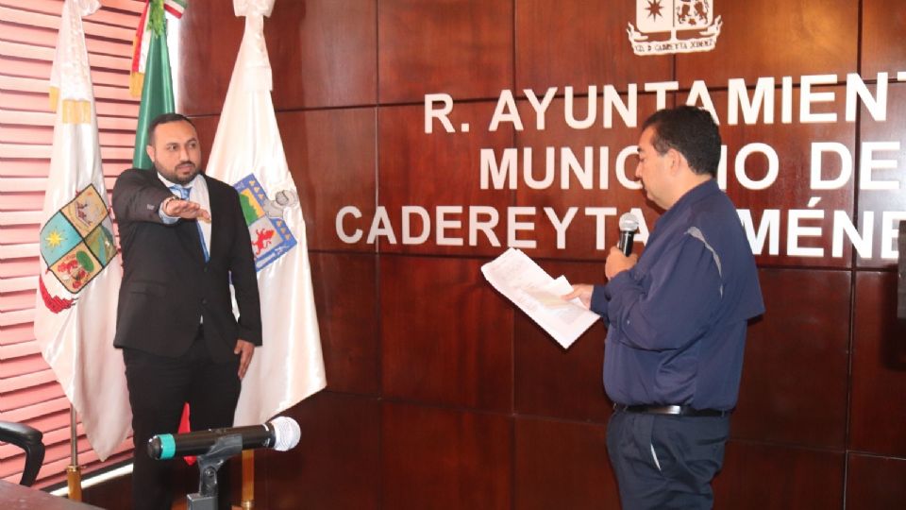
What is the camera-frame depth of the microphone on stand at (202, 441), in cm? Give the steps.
Edges: (147, 443), (301, 433)
Actual size across the view ≈ 28.1 cm
Size in the image = √((301 − 147)² + (443 − 433)²) = 154 px
Focal length ≈ 810 px
Depth = focal length × actual size / size in the image = 810 × 28.1 / 154 = 147.8 cm
